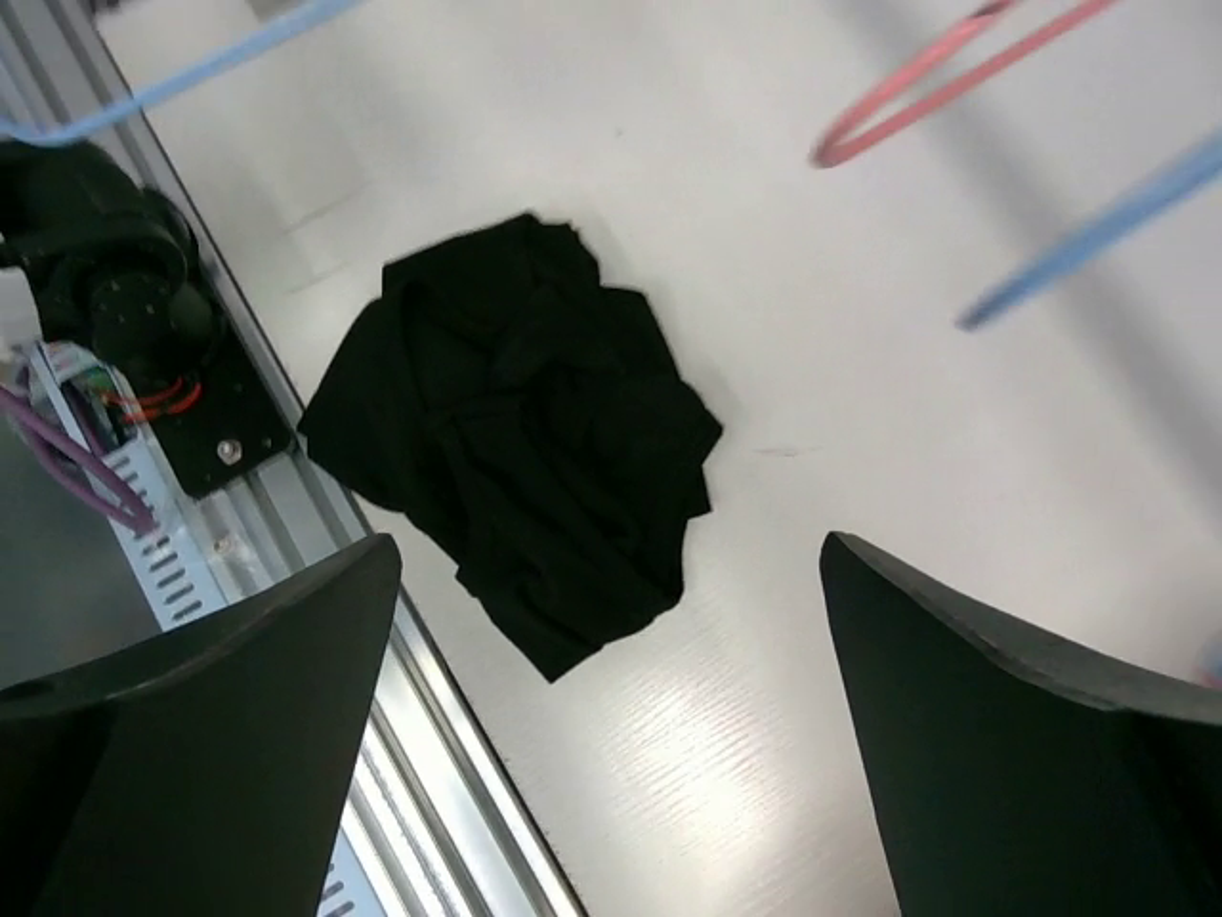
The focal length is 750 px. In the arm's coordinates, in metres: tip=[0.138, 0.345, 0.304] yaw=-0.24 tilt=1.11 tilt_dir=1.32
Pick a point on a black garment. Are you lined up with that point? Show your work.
Black garment: pixel (506, 402)
Going straight down, the gripper lands at: (601, 610)
Error right in the picture ≈ -0.049 m
Error up in the picture ≈ 0.104 m
Picture right, in the arm's axes = (cos(yaw), sin(yaw)) = (cos(-0.24), sin(-0.24)) = (0.971, -0.238)
Picture up, in the arm's axes = (-sin(yaw), cos(yaw)) = (0.238, 0.971)
Move = error right × picture right + error up × picture up = -0.049 × (0.971, -0.238) + 0.104 × (0.238, 0.971) = (-0.023, 0.113) m
New position = tip + move = (0.138, 0.345) + (-0.023, 0.113) = (0.115, 0.458) m
Length of the move = √((-0.023)² + 0.113²) = 0.115 m
Lined up (within 0.02 m)? 0.115 ≥ 0.02, so no
